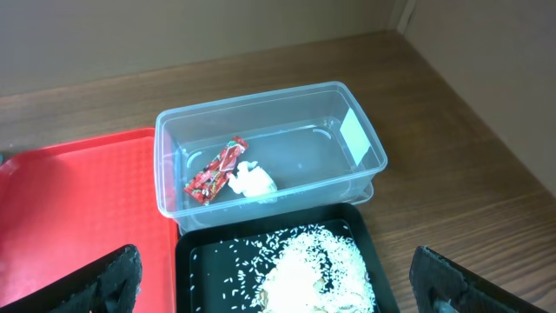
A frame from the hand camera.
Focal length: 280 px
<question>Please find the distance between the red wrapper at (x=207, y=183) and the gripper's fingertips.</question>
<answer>38.3 cm away.</answer>
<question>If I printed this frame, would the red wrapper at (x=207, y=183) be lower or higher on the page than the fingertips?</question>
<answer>In the frame, the red wrapper at (x=207, y=183) appears higher than the fingertips.</answer>
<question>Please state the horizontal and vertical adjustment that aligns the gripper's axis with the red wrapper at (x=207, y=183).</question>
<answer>To line the gripper up with the red wrapper at (x=207, y=183) in its own frame, it should move 11.4 cm left and 16.1 cm down.</answer>
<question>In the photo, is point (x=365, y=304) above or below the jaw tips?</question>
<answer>Point (x=365, y=304) appears below the jaw tips in the photo.</answer>
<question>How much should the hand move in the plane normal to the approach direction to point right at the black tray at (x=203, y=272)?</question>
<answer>The in-plane displacement from the gripper axis to the black tray at (x=203, y=272) amounts to 10.3 cm left and 24.6 cm down.</answer>
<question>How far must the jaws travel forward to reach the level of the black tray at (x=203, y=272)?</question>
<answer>About 22.2 cm, forward only.</answer>
